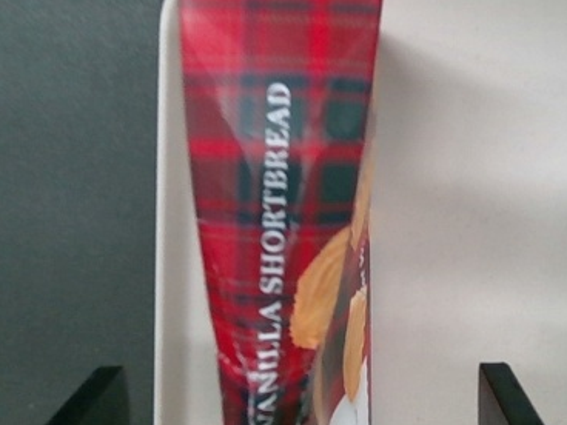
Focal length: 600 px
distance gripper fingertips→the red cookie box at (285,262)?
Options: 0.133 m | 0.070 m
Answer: 0.070 m
